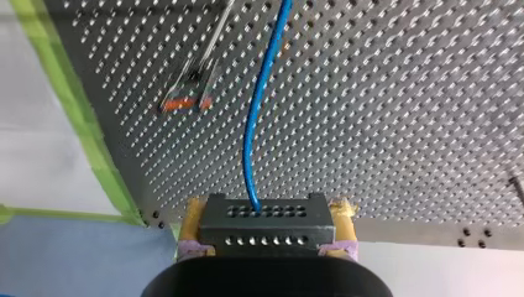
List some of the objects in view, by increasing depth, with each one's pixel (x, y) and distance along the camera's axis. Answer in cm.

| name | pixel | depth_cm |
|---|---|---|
| green tape | [33, 17] | 40.1 |
| metal tool with orange tip | [192, 88] | 44.0 |
| green tape | [176, 228] | 66.2 |
| green tape | [61, 214] | 68.5 |
| green tape | [6, 214] | 70.7 |

